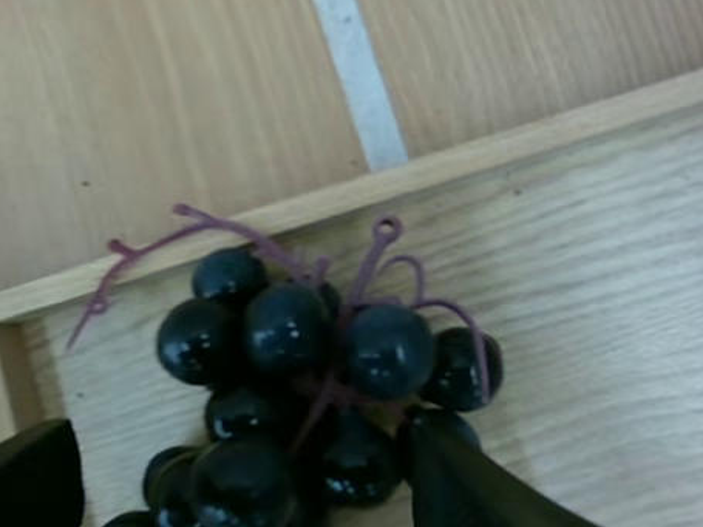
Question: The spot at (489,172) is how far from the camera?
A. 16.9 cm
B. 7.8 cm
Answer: A.

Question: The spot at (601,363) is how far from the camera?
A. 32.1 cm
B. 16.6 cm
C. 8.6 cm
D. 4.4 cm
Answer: B.

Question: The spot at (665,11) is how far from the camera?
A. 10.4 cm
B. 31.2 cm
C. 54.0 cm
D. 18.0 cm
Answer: D.

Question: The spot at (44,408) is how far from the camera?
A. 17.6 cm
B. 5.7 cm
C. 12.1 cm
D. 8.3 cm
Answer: A.

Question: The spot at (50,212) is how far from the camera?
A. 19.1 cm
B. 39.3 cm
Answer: A.

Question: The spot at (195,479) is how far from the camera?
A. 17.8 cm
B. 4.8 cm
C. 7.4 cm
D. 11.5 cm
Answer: D.

